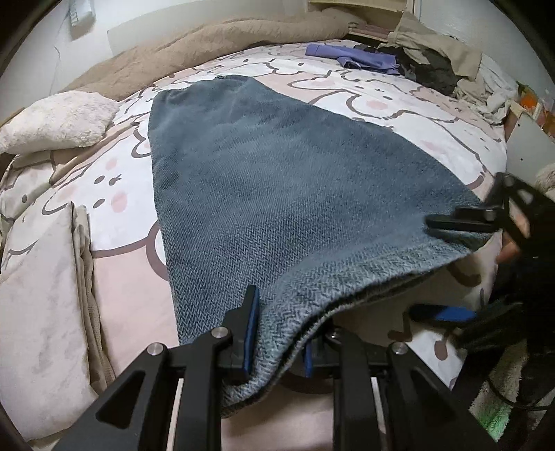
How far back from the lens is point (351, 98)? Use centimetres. About 36.0 cm
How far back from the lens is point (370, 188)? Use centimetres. About 19.5 cm
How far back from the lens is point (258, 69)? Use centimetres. About 52.8 cm
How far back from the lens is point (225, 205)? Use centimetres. About 19.6 cm
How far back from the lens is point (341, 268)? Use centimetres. About 11.6 cm
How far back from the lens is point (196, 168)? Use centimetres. About 22.7 cm
